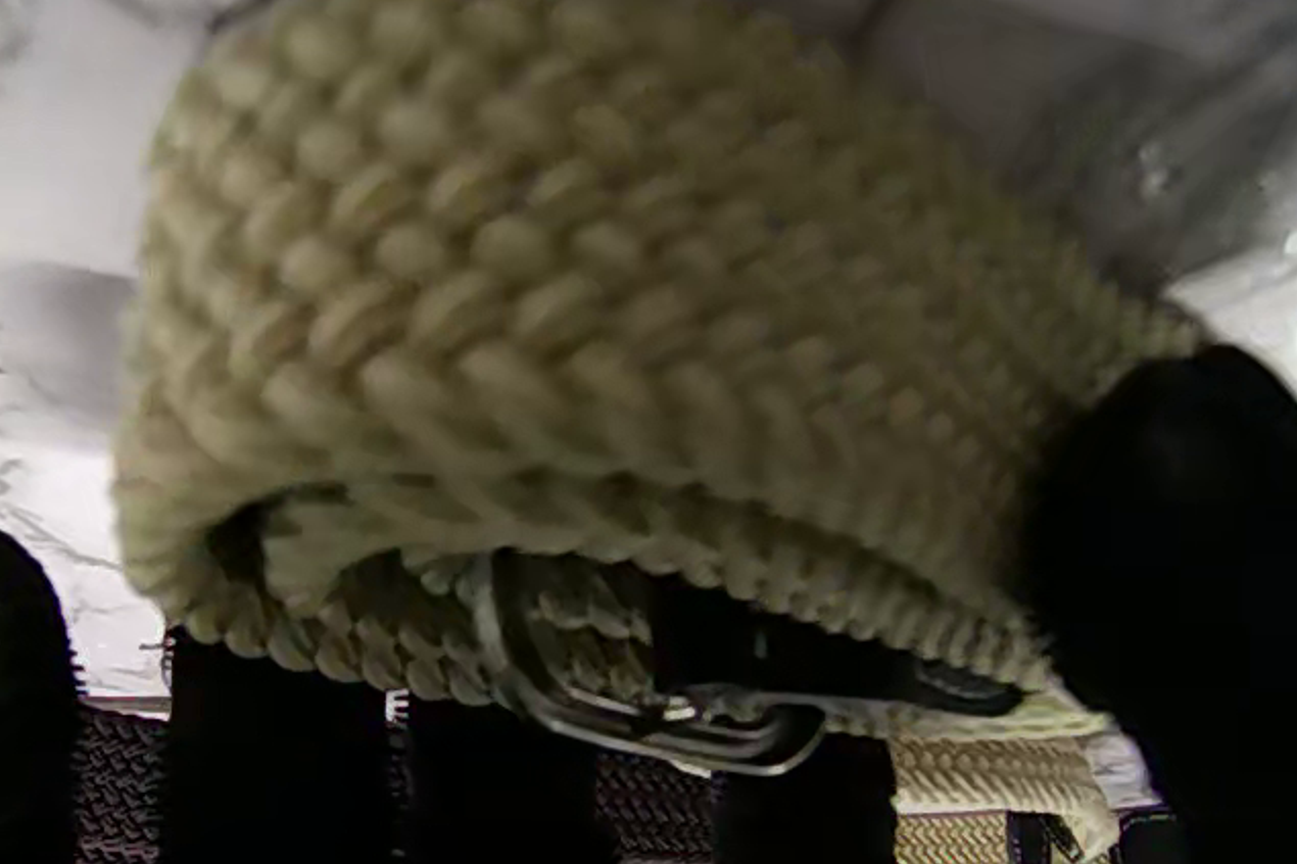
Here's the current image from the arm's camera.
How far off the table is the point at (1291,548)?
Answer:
Its height is 1.4 inches.
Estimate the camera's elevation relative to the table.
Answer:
The camera is at 2.2 inches.
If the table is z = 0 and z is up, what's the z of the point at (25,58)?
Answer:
Its height is 0.0 inches.
